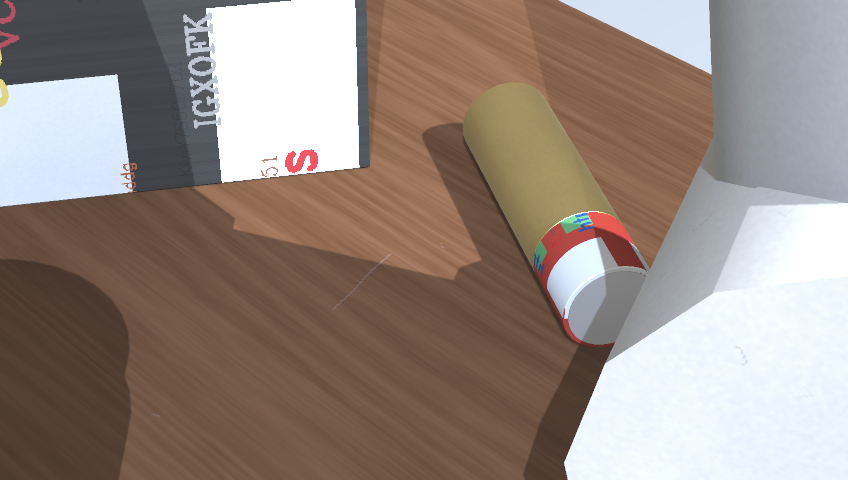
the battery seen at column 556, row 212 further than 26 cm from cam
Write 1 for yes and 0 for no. 1
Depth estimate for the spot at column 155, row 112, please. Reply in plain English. About 36.4 cm.
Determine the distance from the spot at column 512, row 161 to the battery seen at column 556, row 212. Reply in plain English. Around 2.2 cm, point to point.
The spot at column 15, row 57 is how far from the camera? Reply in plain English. It's 34.9 cm away.
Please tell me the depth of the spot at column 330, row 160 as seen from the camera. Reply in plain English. It's roughly 38.1 cm from the lens.
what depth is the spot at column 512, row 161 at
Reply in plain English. I'd say 35.7 cm.
